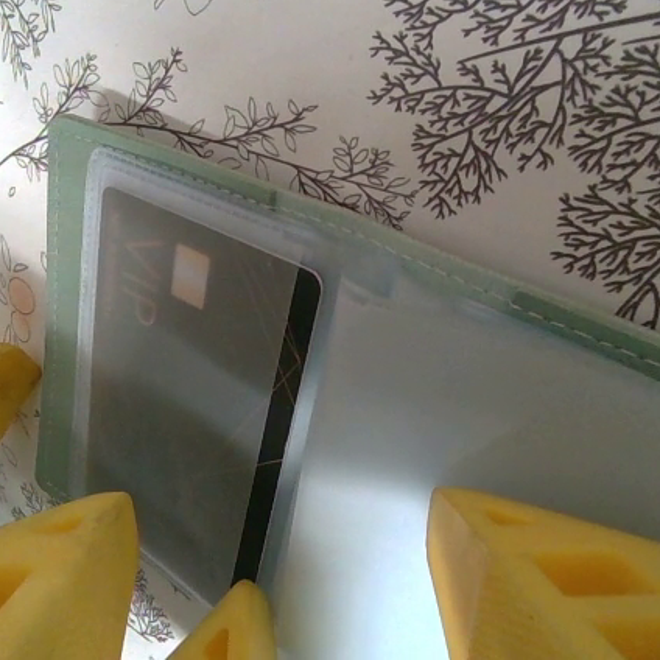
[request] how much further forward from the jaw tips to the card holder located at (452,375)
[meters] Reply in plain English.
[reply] Projected onto the approach axis, the distance from the fingertips to the card holder located at (452,375) comes to 0.007 meters.
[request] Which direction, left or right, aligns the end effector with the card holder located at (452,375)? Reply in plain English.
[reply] In this image, the card holder located at (452,375) sits on the gripper's right.
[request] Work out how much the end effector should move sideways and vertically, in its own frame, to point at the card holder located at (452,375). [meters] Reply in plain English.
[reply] The alignment correction needed for the card holder located at (452,375) in the end effector's frame is 0.025 meters to the right and 0.021 meters up.
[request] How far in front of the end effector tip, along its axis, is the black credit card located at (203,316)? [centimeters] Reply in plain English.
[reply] Along where the gripper points, the separation between its tips and the black credit card located at (203,316) is 3.3 centimeters.
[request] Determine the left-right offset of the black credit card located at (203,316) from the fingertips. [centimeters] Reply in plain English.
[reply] Lining my fingers up with the black credit card located at (203,316) takes a sideways move of 1.5 centimeters to the left.
